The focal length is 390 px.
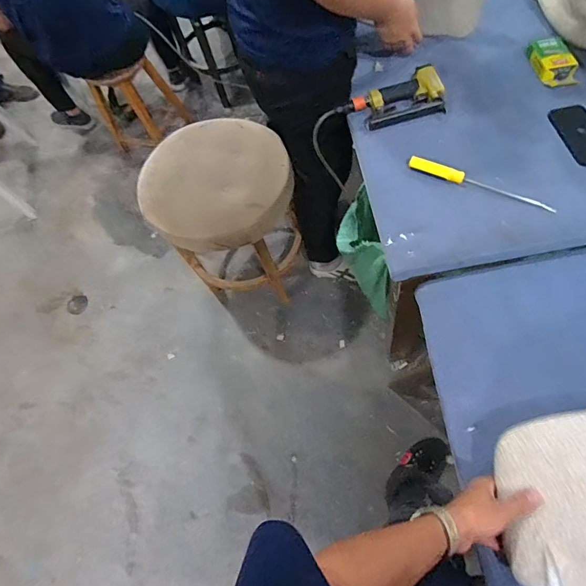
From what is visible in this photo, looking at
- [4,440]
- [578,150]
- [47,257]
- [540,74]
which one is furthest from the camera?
[47,257]

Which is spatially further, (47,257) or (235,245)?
(47,257)

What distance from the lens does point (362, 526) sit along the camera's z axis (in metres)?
1.230

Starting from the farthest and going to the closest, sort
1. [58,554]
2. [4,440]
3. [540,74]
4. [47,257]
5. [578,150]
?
1. [47,257]
2. [4,440]
3. [58,554]
4. [540,74]
5. [578,150]

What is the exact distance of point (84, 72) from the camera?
5.573 feet

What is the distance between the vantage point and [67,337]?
1.706 meters

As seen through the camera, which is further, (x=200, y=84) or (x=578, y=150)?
(x=200, y=84)

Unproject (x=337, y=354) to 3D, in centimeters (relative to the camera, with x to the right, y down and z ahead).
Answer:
(17.5, 22.8, 147.7)

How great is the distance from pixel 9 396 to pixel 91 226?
2.476ft

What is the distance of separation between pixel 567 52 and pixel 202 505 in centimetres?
165.9

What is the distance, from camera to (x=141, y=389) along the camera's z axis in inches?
61.24

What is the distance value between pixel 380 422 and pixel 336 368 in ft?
0.803

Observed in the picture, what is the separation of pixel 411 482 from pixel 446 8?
115.6 centimetres

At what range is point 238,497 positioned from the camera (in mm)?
1349

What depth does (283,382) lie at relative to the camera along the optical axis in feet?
4.886

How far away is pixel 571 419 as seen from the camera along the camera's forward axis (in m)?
0.512

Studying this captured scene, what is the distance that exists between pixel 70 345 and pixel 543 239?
5.618 ft

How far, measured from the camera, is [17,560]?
55.19 inches

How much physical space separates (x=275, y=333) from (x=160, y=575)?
2.684ft

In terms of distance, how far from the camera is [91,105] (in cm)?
216.6

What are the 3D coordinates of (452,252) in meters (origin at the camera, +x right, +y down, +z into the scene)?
(0.311, -0.079, 0.724)

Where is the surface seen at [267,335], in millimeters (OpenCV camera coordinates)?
(-90, 162, 1557)

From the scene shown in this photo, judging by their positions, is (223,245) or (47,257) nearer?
(223,245)
